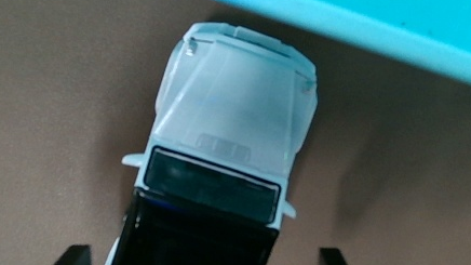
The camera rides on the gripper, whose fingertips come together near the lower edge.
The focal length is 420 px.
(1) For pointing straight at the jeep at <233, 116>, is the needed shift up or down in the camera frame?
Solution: up
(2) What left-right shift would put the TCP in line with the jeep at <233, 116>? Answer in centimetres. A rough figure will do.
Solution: right by 1
